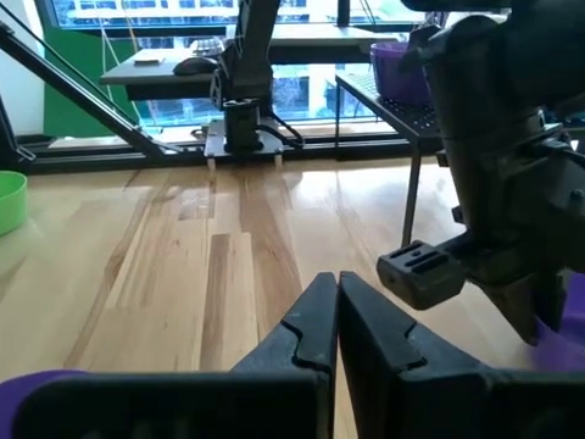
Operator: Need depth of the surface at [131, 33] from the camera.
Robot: 125.0 inches
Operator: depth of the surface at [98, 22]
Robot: 123.0 inches
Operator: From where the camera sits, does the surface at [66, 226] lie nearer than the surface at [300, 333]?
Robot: No
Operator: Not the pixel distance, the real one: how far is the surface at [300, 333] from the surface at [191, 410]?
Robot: 1.4 inches
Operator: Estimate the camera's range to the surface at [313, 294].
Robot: 3.5 inches
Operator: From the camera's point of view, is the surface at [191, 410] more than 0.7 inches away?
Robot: Yes
